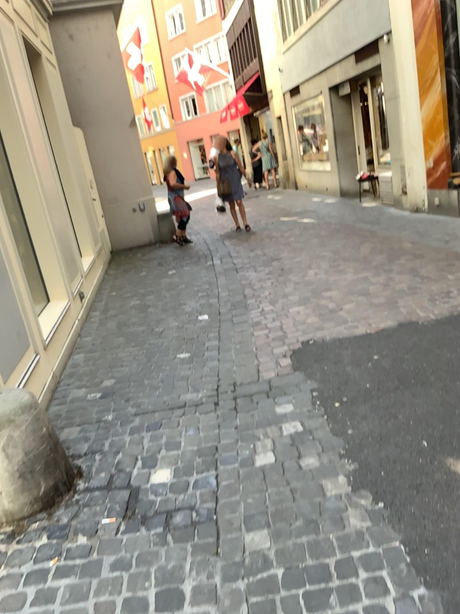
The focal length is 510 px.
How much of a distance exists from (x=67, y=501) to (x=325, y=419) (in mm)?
1257

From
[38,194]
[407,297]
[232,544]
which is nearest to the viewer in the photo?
[232,544]

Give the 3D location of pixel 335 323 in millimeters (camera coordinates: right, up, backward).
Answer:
(768, -136, -3779)

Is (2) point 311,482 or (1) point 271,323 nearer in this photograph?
(2) point 311,482

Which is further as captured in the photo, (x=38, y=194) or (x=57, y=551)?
(x=38, y=194)

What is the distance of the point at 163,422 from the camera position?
111 inches

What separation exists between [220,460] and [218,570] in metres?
0.65

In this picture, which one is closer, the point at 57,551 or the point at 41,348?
the point at 57,551

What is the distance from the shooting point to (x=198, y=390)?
3129 mm

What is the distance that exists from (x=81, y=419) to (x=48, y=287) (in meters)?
1.59

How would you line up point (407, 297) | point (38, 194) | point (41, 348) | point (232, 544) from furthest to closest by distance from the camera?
point (38, 194) → point (407, 297) → point (41, 348) → point (232, 544)

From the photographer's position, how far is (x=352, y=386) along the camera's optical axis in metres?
2.82

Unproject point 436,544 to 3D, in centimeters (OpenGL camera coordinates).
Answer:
(67, -78, -168)

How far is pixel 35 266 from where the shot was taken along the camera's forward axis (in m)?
4.05

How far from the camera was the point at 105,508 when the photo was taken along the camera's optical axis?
2170 millimetres

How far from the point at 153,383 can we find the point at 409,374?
1.57 m

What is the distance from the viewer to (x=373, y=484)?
2016 mm

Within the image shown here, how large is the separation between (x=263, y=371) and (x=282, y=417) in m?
0.62

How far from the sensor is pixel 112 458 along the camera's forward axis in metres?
2.54

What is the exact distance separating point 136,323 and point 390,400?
2.68 meters

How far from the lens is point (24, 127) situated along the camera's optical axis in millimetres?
4516

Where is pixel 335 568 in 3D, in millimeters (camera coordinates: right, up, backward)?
(341, -857, -1676)

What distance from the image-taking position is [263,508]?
2.02 meters
